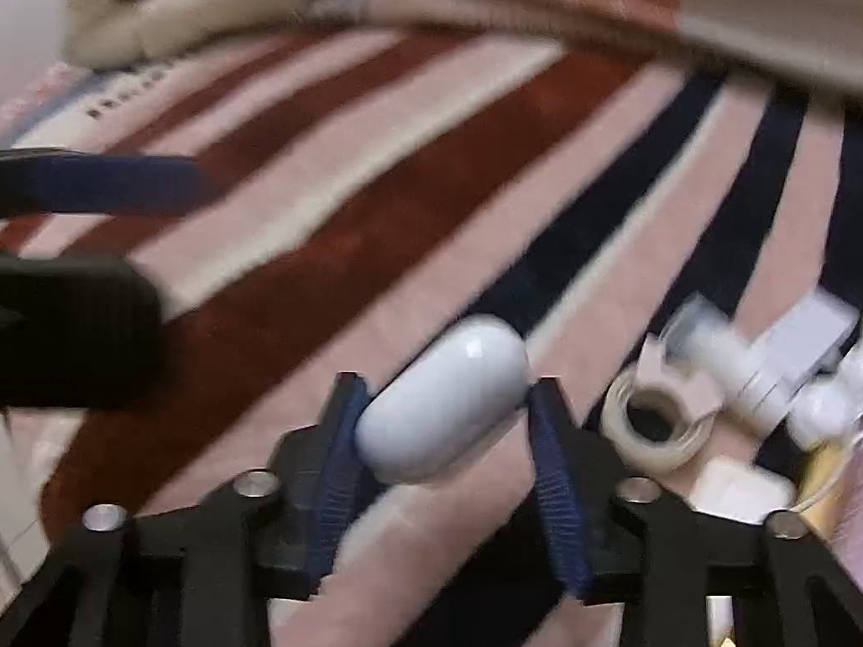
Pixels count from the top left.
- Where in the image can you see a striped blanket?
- column 358, row 190
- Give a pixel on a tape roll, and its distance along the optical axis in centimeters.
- column 656, row 425, 17.1 cm
